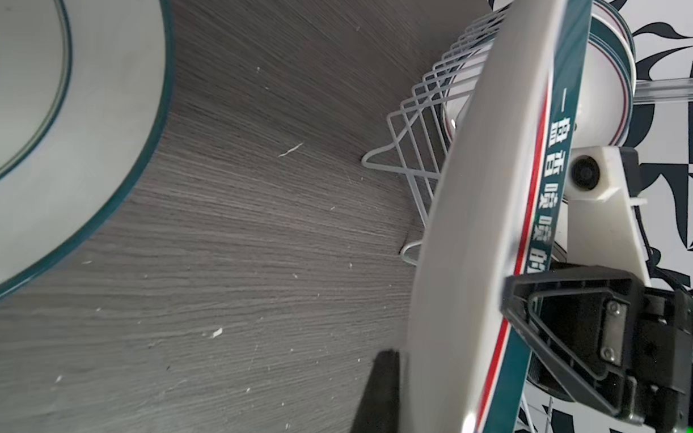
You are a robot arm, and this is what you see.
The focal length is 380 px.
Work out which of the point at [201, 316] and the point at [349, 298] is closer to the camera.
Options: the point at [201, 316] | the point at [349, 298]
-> the point at [201, 316]
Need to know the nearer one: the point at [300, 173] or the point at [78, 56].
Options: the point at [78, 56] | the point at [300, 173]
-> the point at [78, 56]
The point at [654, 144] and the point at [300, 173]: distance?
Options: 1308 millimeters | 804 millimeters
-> 804 millimeters
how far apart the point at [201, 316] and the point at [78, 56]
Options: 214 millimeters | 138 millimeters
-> 138 millimeters
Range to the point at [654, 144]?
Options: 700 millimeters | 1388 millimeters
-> 700 millimeters
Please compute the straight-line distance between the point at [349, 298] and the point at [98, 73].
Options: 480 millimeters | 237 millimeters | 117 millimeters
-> 237 millimeters
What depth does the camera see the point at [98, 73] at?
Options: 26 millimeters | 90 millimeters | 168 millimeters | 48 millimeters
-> 168 millimeters
